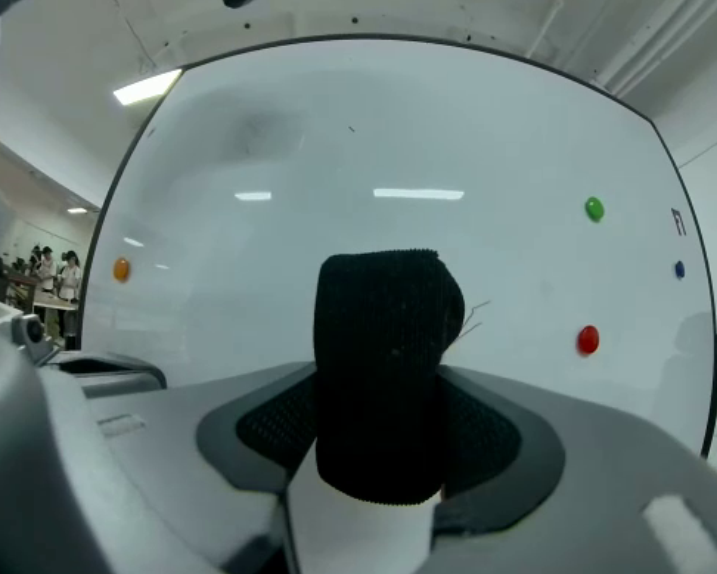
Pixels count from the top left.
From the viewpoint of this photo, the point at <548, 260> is 7.4 in away.
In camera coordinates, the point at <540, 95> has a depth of 8.7 in.
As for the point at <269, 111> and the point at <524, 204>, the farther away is the point at <269, 111>.
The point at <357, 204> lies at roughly 8.4 in from the camera.
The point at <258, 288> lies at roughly 8.2 in from the camera.
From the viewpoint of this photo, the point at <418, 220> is 8.1 in away.
